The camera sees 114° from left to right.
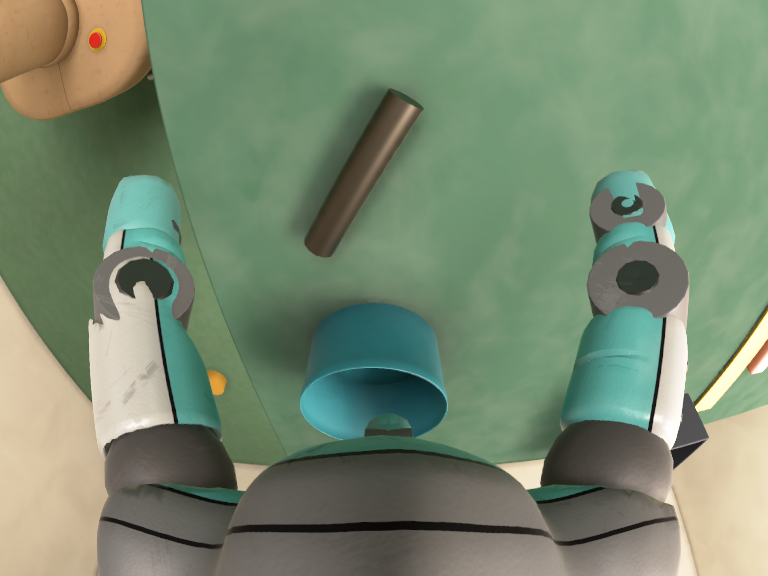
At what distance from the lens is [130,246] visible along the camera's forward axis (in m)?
0.074

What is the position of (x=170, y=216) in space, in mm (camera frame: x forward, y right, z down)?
(89, -56, -19)

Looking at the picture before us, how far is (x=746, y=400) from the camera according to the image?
0.422 metres

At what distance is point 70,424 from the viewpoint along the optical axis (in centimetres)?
161.8

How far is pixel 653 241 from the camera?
72 mm

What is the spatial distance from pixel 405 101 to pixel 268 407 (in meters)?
0.312

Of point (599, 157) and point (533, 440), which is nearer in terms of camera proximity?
point (599, 157)

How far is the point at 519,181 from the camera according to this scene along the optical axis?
209mm

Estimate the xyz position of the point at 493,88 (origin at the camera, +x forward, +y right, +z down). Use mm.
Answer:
(175, 56, -102)

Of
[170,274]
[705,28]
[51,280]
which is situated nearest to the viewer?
[170,274]

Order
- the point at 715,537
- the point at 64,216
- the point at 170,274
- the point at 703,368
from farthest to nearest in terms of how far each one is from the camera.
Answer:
1. the point at 715,537
2. the point at 64,216
3. the point at 703,368
4. the point at 170,274

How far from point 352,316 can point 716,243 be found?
0.978ft

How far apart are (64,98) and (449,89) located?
2.849 ft

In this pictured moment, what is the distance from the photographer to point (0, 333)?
118.1cm

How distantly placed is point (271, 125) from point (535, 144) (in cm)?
14.4

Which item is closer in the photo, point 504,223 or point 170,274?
point 170,274

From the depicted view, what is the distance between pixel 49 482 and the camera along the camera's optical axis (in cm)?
134.2

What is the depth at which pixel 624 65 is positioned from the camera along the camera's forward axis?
0.521 ft

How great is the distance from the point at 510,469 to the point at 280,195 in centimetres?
243.1

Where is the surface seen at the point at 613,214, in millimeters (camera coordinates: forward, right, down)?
(84, 57, -18)

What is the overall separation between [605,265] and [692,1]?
20.7 centimetres

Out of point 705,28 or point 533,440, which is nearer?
point 705,28

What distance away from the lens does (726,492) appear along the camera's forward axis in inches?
53.62
